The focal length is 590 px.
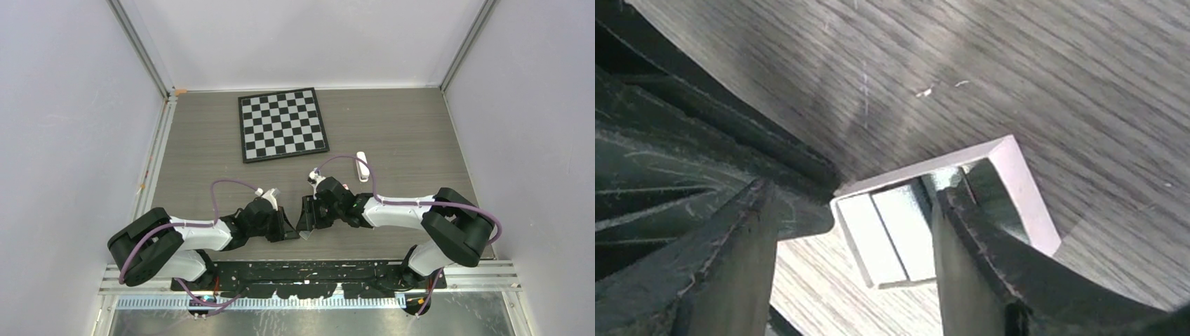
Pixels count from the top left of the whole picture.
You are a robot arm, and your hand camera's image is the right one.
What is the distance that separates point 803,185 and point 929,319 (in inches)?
2.31

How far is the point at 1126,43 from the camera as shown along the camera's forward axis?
12.0 cm

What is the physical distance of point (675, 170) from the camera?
143mm

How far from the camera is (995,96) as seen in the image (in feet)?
0.462

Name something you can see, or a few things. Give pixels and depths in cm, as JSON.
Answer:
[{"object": "staples", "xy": [896, 233], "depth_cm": 16.0}]

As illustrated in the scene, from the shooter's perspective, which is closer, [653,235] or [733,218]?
[733,218]

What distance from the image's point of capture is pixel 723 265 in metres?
0.093

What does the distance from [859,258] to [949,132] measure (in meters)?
0.046

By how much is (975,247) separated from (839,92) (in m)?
0.080

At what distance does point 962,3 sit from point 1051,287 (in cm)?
7.5

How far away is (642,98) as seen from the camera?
0.434ft

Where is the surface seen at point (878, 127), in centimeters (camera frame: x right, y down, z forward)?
(-0.4, -1.2, 16.5)

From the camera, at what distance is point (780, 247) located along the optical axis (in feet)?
0.693

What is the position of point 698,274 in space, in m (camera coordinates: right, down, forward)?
(-0.028, 0.016, 0.087)

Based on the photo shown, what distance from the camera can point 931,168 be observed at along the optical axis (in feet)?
0.485

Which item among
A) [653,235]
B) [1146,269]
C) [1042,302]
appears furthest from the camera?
[653,235]

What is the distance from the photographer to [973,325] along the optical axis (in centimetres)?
9.4

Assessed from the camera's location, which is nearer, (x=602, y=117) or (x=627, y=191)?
(x=602, y=117)
